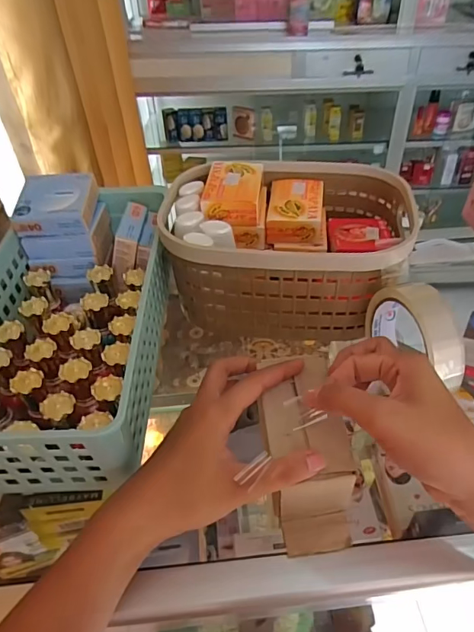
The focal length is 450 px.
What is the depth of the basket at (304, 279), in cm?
42.4
